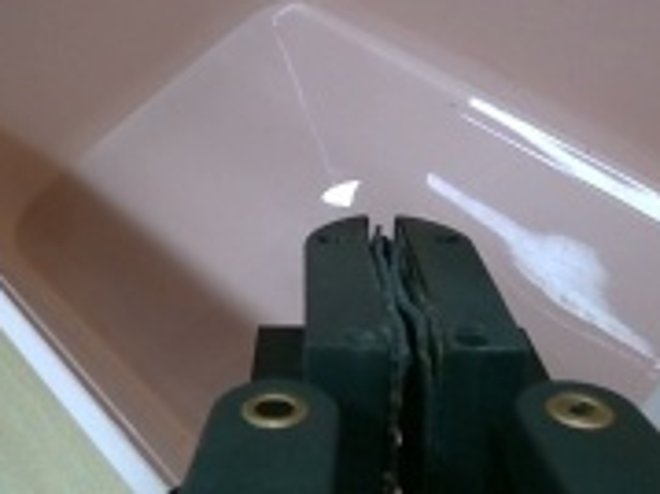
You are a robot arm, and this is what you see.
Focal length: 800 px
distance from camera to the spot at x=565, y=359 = 0.214 metres
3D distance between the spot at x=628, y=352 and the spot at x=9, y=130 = 0.195 metres
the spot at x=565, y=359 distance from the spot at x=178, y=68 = 0.173 metres
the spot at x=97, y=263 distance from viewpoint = 0.260 metres
